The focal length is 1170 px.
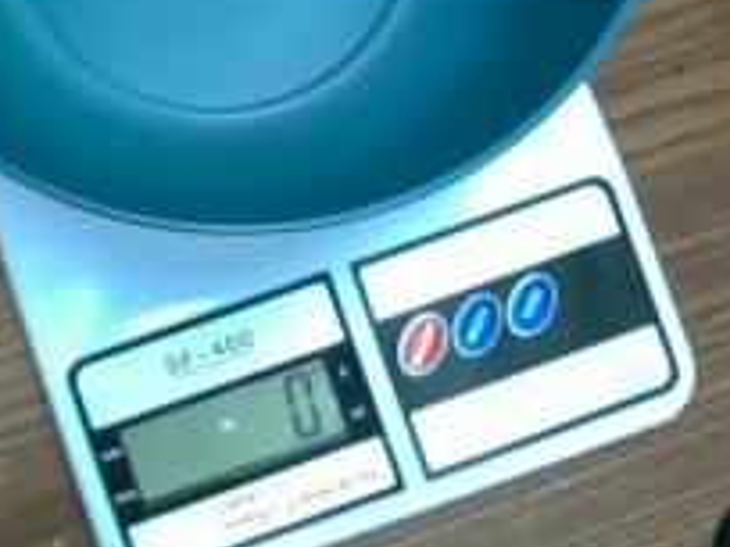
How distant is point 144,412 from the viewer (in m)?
0.279

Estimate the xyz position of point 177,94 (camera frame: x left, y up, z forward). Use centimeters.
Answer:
(4.5, 4.3, 27.4)

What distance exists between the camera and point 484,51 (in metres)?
0.264

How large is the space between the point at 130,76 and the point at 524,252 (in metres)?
0.106

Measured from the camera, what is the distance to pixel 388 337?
0.292 meters

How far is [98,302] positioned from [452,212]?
0.295ft

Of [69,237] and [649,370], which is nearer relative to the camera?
[69,237]

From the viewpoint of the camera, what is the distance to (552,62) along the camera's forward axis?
233 millimetres

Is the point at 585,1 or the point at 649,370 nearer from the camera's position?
the point at 585,1

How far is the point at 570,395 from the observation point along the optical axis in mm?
302

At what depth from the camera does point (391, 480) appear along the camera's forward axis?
29.2 centimetres

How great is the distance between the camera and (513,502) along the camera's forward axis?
0.312m

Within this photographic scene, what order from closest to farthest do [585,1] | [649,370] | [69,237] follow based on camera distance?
1. [585,1]
2. [69,237]
3. [649,370]

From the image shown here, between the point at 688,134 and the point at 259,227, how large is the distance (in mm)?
166

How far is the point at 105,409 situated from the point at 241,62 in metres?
0.090

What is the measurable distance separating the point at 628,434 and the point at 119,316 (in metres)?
0.128

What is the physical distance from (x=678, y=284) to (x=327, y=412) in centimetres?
10.2

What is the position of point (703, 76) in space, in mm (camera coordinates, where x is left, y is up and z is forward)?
(-90, 54, 335)

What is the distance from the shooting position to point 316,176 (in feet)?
0.847

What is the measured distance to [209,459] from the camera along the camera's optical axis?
0.927ft

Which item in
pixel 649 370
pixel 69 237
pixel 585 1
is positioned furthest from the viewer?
pixel 649 370

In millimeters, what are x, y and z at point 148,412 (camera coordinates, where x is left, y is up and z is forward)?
(53, -34, 279)
